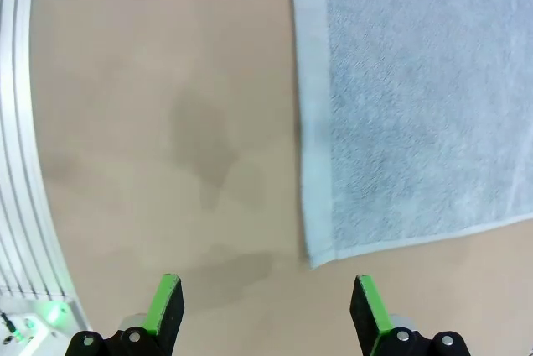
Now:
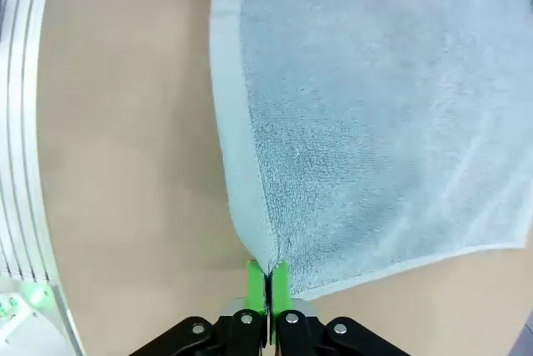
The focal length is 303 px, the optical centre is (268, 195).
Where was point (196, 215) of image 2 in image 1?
[240, 211]
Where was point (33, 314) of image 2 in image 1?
[52, 334]
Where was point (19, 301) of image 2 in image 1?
[36, 322]
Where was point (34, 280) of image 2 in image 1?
[49, 297]
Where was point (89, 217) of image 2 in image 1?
[106, 227]
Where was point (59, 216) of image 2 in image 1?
[70, 229]
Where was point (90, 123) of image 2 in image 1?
[97, 112]
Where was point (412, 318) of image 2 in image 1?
[469, 300]
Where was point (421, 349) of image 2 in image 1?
[474, 331]
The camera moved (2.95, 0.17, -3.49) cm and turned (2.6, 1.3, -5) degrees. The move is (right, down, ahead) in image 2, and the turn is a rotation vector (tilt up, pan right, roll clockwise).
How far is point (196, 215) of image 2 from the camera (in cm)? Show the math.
Match in image 1: (240, 211)
Lens distortion: small
Without the rotation = (240, 211) rotated by (-2.6, -1.3, 5) degrees = (231, 222)
Disparity in x = 231 - 196 = 35 px
Pixels from centre = 231 - 268 = -37 px
Depth = (focal length · move right - pixels from centre · move ahead) / disparity = (303 · 2.95 - (-37) · (-3.49)) / 35 = (893.85 - 129.13) / 35 = 764.72 / 35 = 21.8 cm
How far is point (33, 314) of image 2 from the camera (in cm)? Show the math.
Match in image 1: (52, 334)
Lens distortion: too large to triangulate
Estimated depth ≈ 34.9 cm
